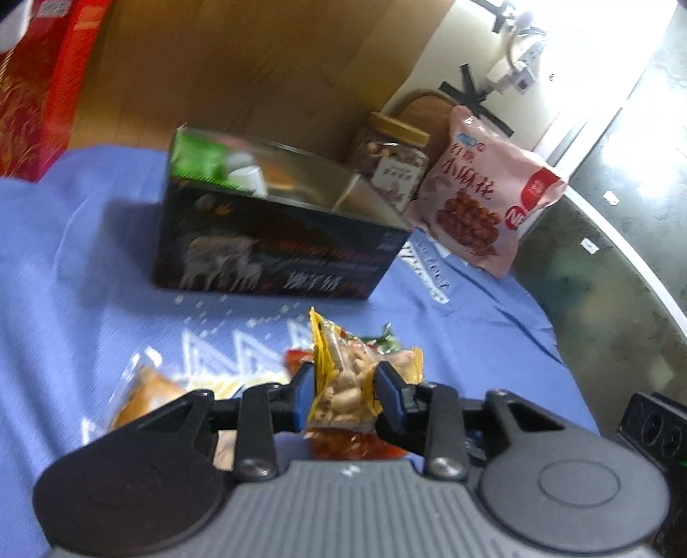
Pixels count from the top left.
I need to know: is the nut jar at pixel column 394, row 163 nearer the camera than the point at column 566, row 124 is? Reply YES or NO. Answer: YES
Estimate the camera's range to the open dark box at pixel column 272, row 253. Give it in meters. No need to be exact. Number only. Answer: 0.22
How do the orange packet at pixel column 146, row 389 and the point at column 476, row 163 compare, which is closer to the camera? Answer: orange packet at pixel column 146, row 389
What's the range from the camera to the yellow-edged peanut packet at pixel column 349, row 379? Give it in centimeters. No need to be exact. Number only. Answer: 14
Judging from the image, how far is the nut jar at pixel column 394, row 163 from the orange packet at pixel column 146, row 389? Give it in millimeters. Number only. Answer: 371
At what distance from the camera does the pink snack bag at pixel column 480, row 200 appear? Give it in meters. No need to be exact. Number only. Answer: 0.46
